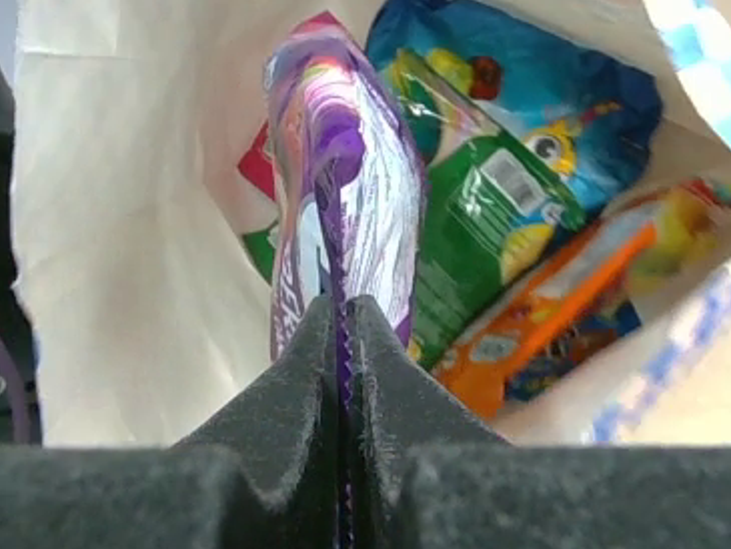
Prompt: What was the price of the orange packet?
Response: The photo cannot show that.

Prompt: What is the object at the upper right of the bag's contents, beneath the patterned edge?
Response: It is a shiny blue packet with colourful printed pictures on it.

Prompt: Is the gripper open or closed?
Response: It appears closed.

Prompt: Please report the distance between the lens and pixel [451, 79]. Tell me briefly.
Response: From the lens, pixel [451, 79] is about 42.5 centimetres away.

